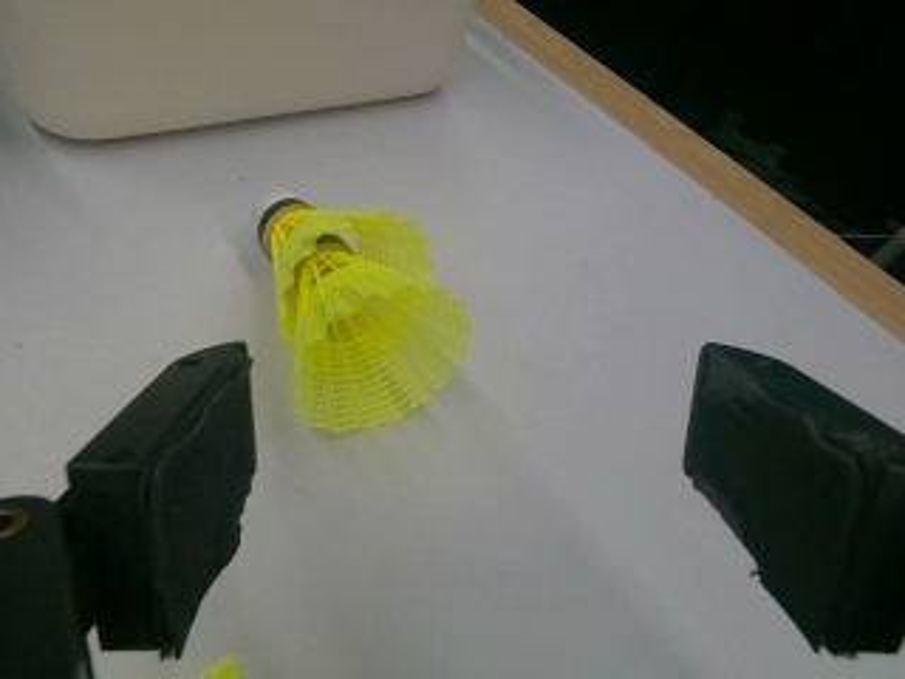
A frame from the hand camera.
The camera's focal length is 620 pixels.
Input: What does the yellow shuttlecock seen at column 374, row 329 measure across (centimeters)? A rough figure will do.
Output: 6 cm.
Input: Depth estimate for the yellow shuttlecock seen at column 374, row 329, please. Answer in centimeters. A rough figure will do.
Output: 24 cm.
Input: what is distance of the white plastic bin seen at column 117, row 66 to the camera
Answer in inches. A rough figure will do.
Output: 10 in.
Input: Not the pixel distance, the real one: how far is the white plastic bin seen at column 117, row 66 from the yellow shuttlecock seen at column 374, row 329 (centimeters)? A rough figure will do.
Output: 16 cm.
